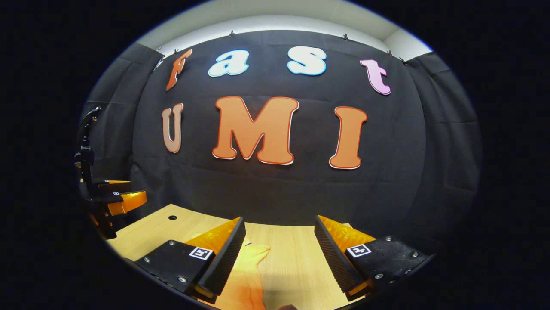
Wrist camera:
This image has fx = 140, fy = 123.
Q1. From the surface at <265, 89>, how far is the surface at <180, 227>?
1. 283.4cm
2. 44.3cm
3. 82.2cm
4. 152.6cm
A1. 3

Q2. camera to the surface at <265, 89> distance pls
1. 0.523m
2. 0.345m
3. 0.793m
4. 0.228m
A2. 1

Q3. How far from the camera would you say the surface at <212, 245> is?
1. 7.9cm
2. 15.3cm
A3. 1

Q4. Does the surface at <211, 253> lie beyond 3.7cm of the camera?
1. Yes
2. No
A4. 1

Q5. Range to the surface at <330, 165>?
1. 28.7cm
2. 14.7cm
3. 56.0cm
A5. 3

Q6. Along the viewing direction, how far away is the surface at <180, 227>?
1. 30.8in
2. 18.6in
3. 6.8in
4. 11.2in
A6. 2

